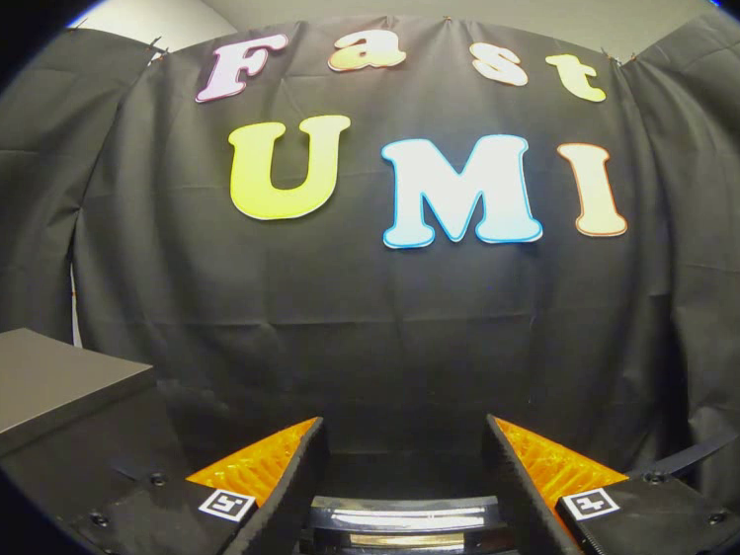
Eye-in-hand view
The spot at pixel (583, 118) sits 66.9 centimetres from the camera.
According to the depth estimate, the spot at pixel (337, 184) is 74.5 centimetres from the camera.
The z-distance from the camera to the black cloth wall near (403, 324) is 70.6 centimetres.
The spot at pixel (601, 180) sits 65.1 centimetres from the camera.
